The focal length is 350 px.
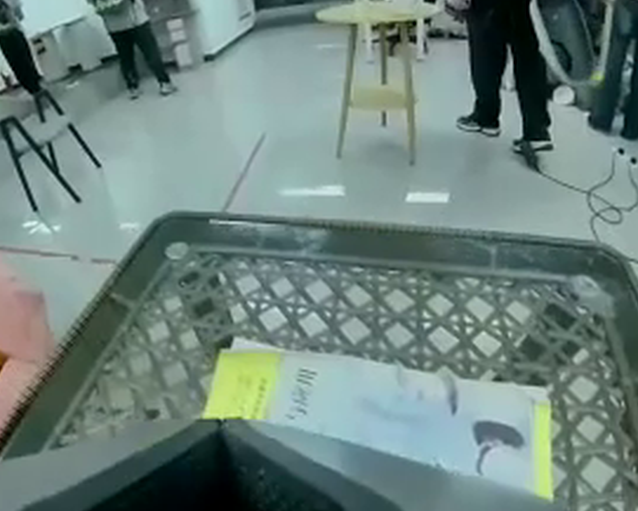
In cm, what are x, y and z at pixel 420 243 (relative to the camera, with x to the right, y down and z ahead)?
(11.8, -1.3, 42.3)

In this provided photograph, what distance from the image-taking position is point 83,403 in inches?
11.13

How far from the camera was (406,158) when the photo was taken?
1867mm

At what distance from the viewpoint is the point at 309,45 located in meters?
4.094

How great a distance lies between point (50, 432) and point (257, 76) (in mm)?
3579

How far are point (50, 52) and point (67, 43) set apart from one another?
337 millimetres

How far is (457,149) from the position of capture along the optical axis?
1920 millimetres

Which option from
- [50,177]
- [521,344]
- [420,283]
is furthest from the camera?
[50,177]

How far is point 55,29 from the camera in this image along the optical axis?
354.0 cm

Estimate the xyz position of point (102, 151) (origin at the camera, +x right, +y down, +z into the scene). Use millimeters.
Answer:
(-1625, -806, 2313)

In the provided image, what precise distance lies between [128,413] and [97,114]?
386.2 centimetres

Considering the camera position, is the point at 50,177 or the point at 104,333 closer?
the point at 104,333

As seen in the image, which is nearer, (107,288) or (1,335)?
(107,288)

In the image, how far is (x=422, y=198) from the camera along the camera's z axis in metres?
1.609

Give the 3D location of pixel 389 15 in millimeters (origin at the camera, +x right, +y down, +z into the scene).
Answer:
(336, -981, 1339)

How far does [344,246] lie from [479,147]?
183.0 centimetres

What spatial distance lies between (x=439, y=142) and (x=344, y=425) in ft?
6.529

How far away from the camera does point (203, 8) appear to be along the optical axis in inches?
147.36

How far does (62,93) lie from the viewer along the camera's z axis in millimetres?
3454

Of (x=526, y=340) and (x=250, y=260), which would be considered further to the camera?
(x=250, y=260)

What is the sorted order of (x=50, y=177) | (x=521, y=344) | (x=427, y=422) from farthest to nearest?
(x=50, y=177) > (x=521, y=344) > (x=427, y=422)

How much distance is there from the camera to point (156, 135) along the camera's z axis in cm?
242.7

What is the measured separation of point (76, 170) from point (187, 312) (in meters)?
2.436
